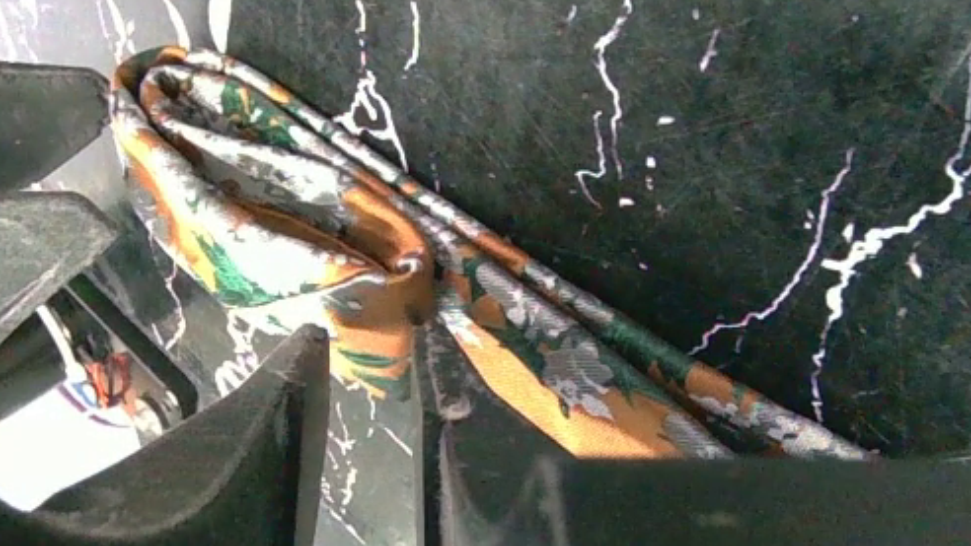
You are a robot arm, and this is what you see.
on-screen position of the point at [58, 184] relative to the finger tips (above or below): above
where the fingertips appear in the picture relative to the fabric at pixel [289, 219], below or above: below
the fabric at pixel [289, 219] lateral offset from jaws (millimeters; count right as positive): -15
